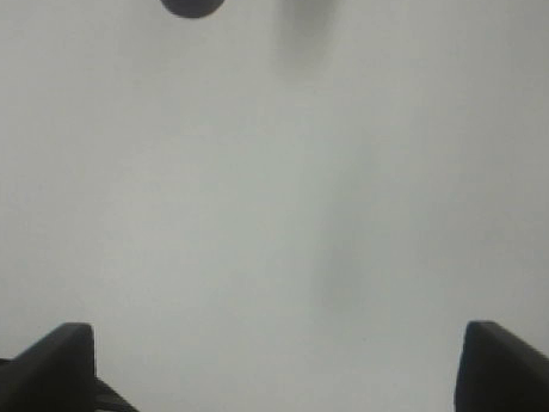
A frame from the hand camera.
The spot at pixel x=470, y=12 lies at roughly 321 millimeters from the camera.
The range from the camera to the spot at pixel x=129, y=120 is 321 millimeters.
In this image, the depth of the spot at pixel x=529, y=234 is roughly 315 millimeters.
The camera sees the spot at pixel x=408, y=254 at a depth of 316 millimeters.
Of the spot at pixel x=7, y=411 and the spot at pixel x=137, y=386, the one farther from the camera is the spot at pixel x=137, y=386.
